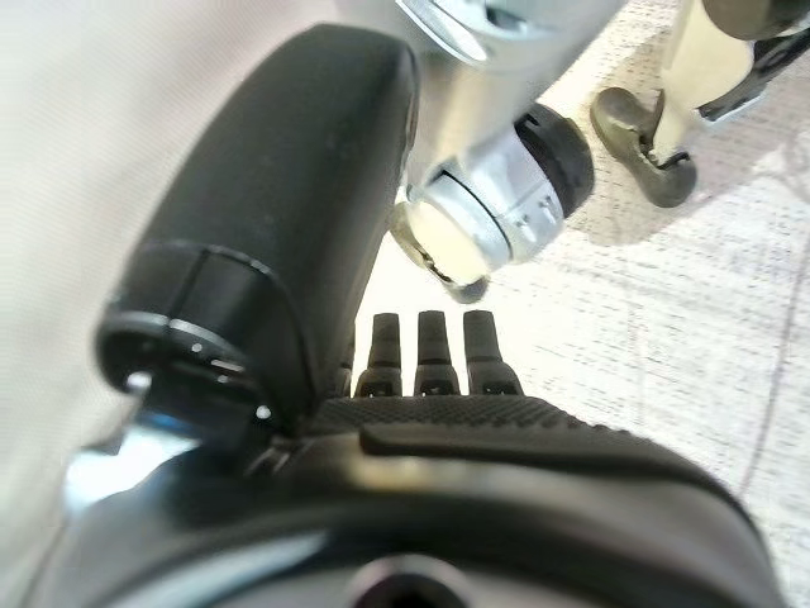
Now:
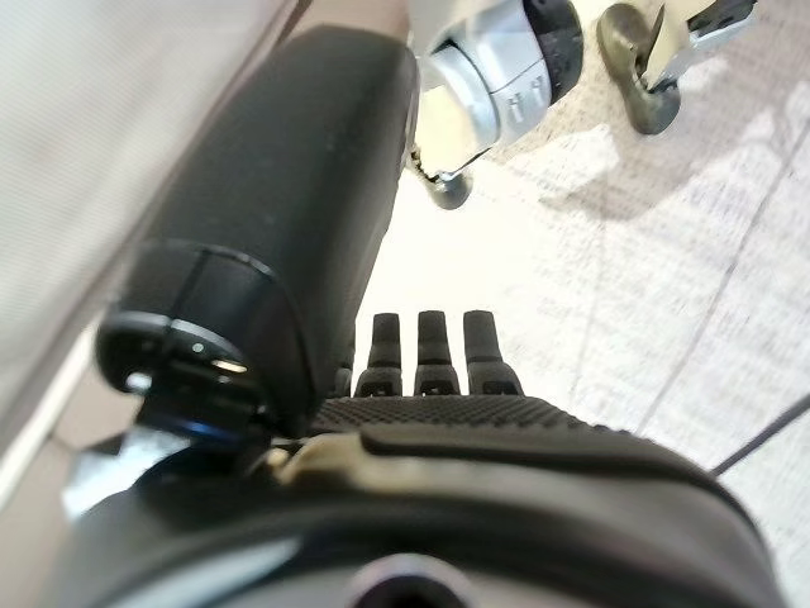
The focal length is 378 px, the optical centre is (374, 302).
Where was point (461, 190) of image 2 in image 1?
[477, 287]
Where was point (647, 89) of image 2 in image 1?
[657, 165]
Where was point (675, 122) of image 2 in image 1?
[694, 192]
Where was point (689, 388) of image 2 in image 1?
[778, 478]
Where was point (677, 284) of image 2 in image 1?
[737, 360]
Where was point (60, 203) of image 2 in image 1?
[78, 372]
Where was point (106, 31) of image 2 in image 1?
[118, 210]
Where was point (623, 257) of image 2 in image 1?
[669, 336]
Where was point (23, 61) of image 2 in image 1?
[40, 250]
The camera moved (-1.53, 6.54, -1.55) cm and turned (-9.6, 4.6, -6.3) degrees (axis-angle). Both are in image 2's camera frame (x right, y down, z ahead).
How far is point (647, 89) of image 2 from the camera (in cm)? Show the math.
Match in image 1: (657, 165)
Lens distortion: small
Without the rotation = (657, 165) rotated by (9.6, -4.6, 6.3) degrees = (646, 131)
Disparity in y = 131 - 89 = 42 px
Pixels from centre = 131 - 302 = -171 px
Depth = (focal length * move down - pixels from centre * move ahead) / disparity = (378 * 6.54 - (-171) * (-1.55)) / 42 = (2472.12 - 265.05) / 42 = 2207.07 / 42 = 52.5 cm
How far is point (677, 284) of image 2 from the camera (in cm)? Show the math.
Match in image 1: (737, 360)
Lens distortion: small
Without the rotation = (737, 360) rotated by (9.6, -4.6, 6.3) degrees = (673, 329)
Disparity in y = 329 - 284 = 45 px
Pixels from centre = 329 - 302 = 27 px
Depth = (focal length * move down - pixels from centre * move ahead) / disparity = (378 * 6.54 - 27 * (-1.55)) / 45 = (2472.12 - (-41.85)) / 45 = 2513.97 / 45 = 55.9 cm
